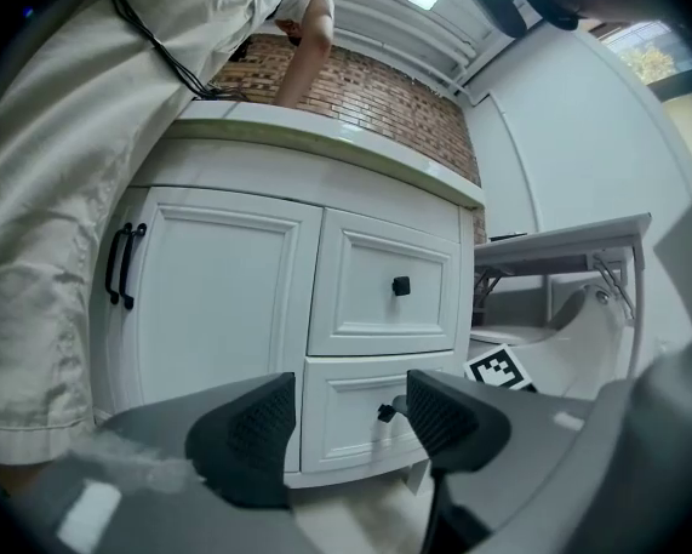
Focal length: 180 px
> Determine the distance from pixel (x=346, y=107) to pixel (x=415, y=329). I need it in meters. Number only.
1.153
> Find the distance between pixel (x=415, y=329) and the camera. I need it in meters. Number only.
0.299
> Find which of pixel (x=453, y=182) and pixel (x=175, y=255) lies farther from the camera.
pixel (x=453, y=182)
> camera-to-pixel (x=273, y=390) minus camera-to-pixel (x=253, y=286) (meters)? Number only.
-0.159
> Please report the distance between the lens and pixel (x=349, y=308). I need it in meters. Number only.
0.268
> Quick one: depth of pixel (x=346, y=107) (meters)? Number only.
0.799
